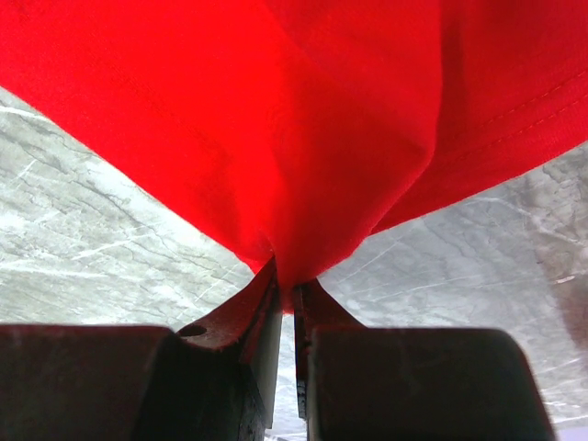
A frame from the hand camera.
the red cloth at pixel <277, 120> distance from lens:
0.099m.
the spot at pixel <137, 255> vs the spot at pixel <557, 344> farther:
The spot at pixel <557, 344>.
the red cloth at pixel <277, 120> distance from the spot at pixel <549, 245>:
0.123m.
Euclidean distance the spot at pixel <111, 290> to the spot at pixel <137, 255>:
0.034m.
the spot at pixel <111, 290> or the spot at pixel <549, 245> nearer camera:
The spot at pixel <549, 245>.
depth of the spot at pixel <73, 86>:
0.096m.
